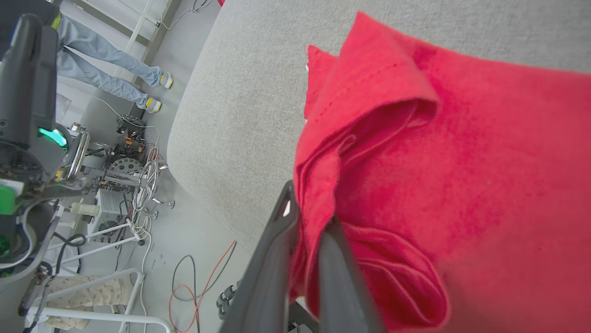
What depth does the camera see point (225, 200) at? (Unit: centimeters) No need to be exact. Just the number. 28
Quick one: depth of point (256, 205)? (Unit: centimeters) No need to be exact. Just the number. 24
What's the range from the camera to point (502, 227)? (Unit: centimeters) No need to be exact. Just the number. 10
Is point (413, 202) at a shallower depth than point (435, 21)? Yes.
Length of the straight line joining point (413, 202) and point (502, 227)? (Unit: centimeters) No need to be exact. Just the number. 4
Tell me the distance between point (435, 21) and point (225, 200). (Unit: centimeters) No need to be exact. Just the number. 26
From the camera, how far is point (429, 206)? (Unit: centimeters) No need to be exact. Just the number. 11
